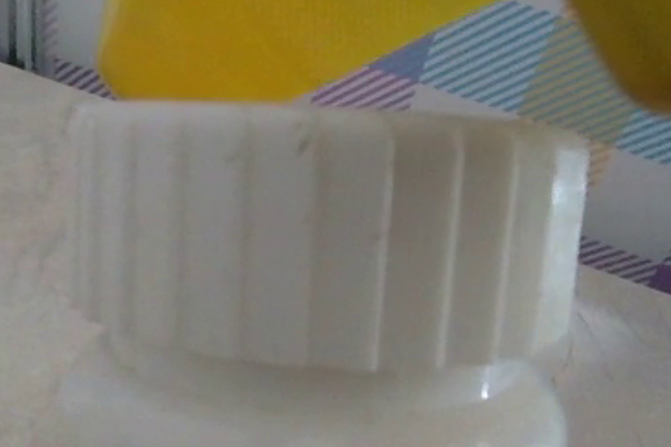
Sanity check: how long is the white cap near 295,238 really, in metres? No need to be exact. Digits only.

0.04

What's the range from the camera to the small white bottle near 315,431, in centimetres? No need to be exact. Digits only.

4

